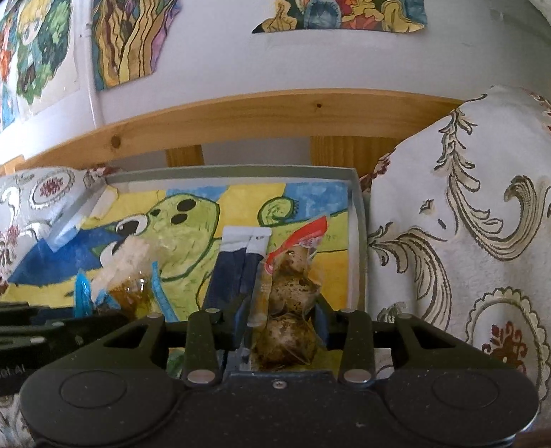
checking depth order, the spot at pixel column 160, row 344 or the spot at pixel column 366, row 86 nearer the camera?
the spot at pixel column 160, row 344

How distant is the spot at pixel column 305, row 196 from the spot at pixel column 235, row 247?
9.3cm

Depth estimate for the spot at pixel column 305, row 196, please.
27.0cm

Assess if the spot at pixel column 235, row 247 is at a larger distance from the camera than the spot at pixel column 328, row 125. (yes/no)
no

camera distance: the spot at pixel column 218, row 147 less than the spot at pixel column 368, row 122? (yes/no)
no

